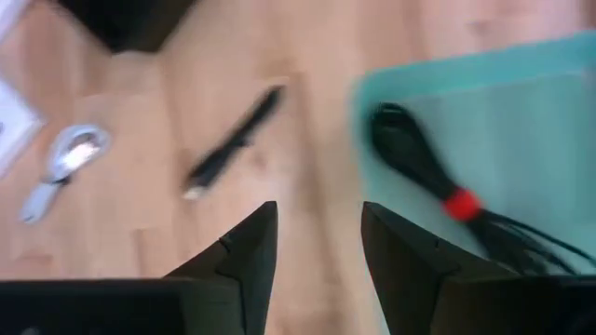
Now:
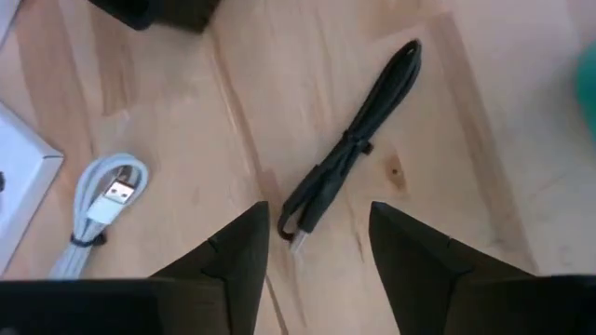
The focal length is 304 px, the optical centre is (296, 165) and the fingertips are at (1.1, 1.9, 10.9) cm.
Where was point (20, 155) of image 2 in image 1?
[13, 115]
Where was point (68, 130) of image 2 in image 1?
[52, 103]
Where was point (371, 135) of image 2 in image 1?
[251, 136]
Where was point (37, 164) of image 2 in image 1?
[26, 124]
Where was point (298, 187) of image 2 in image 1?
[205, 161]
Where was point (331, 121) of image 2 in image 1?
[230, 124]
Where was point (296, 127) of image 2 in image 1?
[208, 124]
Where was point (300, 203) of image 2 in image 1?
[205, 171]
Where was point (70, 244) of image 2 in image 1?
[43, 182]
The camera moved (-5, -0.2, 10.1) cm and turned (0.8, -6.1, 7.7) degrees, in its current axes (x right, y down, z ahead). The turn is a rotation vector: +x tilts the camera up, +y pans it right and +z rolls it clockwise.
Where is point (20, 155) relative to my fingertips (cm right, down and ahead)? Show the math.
Same point in image 1: (13, 115)
Lens distortion: small
With the camera's turn undone = (13, 115) rotated by (-0.8, 6.1, -7.7) degrees = (65, 156)
Disparity in x = 65 - 20 = 45 px
Pixels from centre = 65 - 296 = -231 px
Depth = (focal length * move right - pixels from centre * move ahead) / disparity = (304 * (-5) - (-231) * 10.1) / 45 = (-1520 - (-2333.1)) / 45 = 813.1 / 45 = 18.1 cm
Right of the camera: about -16.7 cm
Down from the camera: about -0.6 cm
Offset = (right, down, depth) - fingertips = (-16.7, -0.6, 18.1) - (1.1, 1.9, 10.9) = (-17.8, -2.5, 7.2) cm
Between the fingers? no
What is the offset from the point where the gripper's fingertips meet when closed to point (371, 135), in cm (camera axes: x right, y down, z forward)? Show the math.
Same point in image 1: (251, 136)
Lens distortion: small
With the camera's turn undone = (251, 136) rotated by (-0.8, 6.1, -7.7) degrees = (280, 145)
Disparity in x = 280 - 371 = -91 px
Pixels from centre = 280 - 296 = -16 px
Depth = (focal length * move right - pixels from centre * move ahead) / disparity = (304 * (-5) - (-16) * 10.1) / (-91) = (-1520 - (-161.6)) / (-91) = -1358.4 / (-91) = 14.9 cm
Right of the camera = (x - centre x) * depth / focal length = (371 - 296) * 14.9 / 304 = 3.7 cm
Down from the camera = (y - centre y) * depth / focal length = (135 - 165) * 14.9 / 304 = -1.5 cm
Offset = (right, down, depth) - fingertips = (3.7, -1.5, 14.9) - (1.1, 1.9, 10.9) = (2.6, -3.4, 4.0) cm
Between the fingers? no
